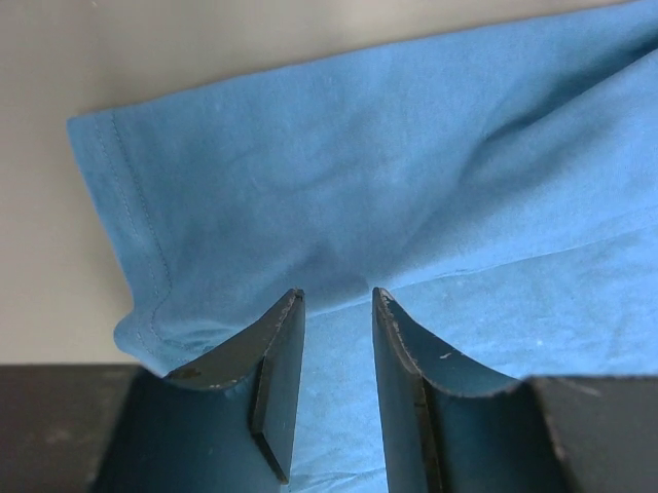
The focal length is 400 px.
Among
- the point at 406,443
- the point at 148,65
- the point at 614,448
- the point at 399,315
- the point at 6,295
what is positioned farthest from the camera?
the point at 6,295

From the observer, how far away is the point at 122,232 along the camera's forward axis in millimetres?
172

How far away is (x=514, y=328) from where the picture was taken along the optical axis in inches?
8.10

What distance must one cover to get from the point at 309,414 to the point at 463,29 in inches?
7.61

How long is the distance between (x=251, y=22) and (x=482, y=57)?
9.4cm

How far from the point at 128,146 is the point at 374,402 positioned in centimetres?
17.0

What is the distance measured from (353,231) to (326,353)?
64 mm

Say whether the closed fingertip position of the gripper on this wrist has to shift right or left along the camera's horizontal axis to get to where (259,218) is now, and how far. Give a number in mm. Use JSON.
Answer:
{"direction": "left", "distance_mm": 34}

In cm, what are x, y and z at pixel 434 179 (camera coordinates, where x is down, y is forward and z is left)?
(-3.0, 17.9, -4.5)

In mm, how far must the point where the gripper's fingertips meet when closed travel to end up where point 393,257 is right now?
45

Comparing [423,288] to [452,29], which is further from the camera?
[423,288]

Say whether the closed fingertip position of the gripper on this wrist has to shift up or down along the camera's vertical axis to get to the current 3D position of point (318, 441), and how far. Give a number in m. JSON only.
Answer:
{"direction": "down", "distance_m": 0.085}

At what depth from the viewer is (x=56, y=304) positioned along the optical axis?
7.05 inches

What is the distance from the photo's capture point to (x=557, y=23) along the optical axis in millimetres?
162

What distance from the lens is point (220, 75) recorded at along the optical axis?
0.520 feet

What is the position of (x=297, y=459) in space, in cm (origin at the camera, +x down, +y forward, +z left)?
(11.4, 21.4, 2.0)

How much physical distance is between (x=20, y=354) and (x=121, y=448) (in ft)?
0.662

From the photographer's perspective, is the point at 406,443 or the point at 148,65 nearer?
the point at 406,443

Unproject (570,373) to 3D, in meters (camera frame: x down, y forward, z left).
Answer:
(0.069, 0.216, -0.128)

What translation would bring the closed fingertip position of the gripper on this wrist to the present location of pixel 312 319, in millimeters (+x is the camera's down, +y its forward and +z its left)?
(16, 44, 12)

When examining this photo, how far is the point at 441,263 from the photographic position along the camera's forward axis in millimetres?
183

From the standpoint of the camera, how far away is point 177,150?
0.167 metres

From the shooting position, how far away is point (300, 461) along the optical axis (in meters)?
0.215

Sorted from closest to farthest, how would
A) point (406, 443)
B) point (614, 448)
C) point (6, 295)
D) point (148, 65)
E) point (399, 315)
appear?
point (614, 448), point (406, 443), point (399, 315), point (148, 65), point (6, 295)

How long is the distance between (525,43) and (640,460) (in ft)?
0.578

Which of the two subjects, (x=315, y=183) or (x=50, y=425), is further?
(x=315, y=183)

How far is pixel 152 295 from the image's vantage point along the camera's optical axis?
0.586ft
